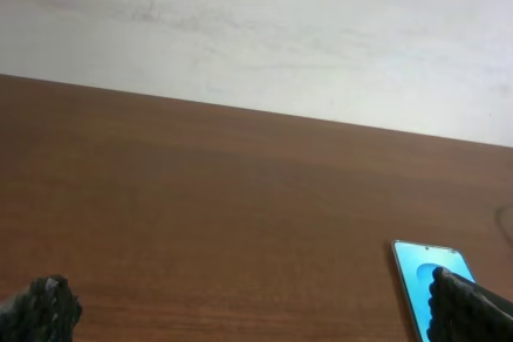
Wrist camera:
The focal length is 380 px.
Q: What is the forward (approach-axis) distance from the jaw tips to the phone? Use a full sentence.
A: The along-axis distance from the fingertips to the phone works out to 0.211 m.
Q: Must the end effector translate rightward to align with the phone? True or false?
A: True
